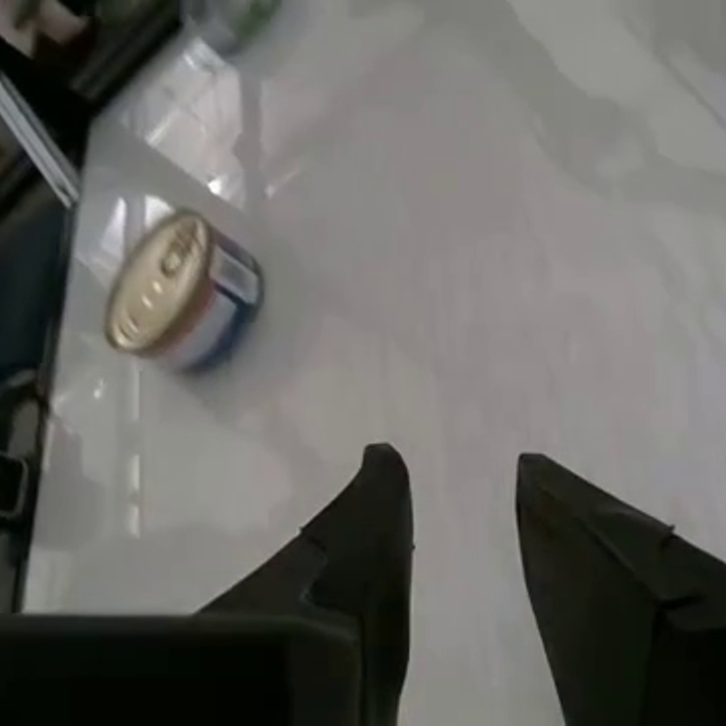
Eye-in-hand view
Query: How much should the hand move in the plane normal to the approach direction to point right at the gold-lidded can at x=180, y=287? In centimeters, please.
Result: Left: 12.4cm, down: 2.4cm.
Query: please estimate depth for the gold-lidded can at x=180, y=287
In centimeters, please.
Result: 33.4cm.
